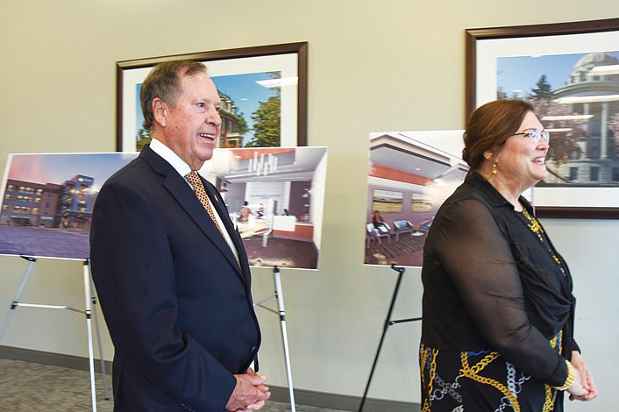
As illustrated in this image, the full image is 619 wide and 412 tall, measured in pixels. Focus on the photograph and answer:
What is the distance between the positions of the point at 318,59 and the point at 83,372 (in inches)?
120

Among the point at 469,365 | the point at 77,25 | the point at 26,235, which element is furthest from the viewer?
the point at 77,25

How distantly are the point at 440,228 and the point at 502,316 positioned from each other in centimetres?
28

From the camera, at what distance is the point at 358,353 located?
3.48m

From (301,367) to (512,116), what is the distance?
2.60 metres

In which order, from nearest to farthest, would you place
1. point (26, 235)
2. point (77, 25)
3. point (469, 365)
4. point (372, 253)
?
point (469, 365)
point (372, 253)
point (26, 235)
point (77, 25)

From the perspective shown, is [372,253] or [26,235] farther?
[26,235]

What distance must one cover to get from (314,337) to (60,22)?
3.23 meters

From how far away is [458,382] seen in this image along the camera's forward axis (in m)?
1.37

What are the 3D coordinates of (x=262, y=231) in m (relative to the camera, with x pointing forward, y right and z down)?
(3.00, -0.27, 0.15)

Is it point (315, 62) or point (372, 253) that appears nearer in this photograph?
point (372, 253)

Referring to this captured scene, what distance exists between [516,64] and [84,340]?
3791mm

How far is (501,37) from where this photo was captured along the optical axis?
312cm

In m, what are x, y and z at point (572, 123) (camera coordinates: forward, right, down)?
(2.99, 1.50, -0.47)

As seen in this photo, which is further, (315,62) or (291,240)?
(315,62)

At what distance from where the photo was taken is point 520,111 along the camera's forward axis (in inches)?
58.9

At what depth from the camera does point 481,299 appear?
130 cm

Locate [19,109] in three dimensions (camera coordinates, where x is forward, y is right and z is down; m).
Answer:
(4.47, -2.44, -0.82)

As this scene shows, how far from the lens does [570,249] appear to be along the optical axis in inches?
120

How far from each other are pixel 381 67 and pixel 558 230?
58.4 inches

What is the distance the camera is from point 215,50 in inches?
151

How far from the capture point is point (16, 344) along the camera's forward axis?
14.9 feet

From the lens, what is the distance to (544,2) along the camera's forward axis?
120 inches
